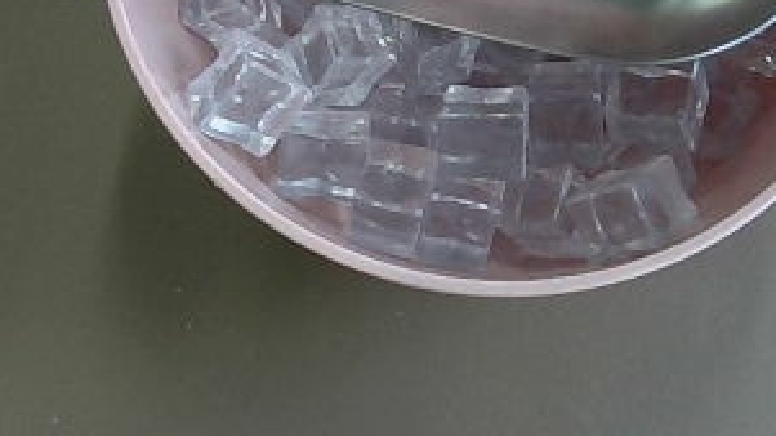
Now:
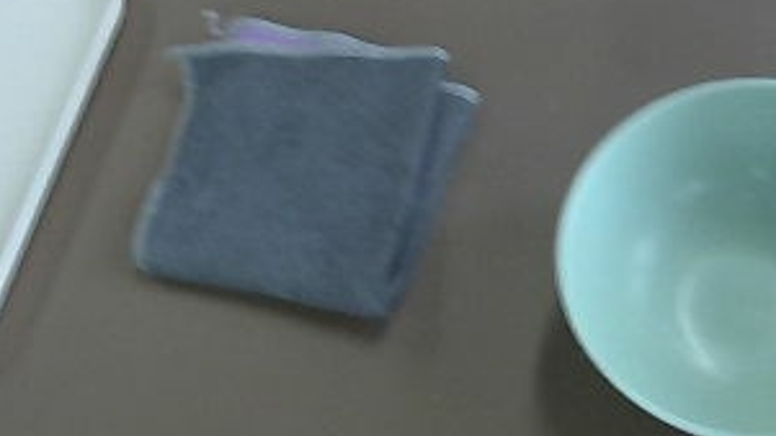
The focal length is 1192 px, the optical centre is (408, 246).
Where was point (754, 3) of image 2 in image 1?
out of view
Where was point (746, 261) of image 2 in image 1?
out of view
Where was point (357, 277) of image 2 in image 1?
out of view
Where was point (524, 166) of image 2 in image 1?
out of view
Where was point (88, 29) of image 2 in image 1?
out of view
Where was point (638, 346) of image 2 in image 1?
out of view
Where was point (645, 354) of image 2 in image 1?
out of view
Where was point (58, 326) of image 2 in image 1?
out of view
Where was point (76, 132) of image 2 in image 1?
out of view
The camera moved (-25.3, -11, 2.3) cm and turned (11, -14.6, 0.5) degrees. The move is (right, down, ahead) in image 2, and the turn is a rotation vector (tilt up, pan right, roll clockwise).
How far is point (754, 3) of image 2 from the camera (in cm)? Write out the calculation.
In image 1: out of view, so can't triangulate
Estimated depth: about 50.8 cm
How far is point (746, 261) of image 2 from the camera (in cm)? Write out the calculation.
In image 1: out of view, so can't triangulate
Estimated depth: about 45.7 cm
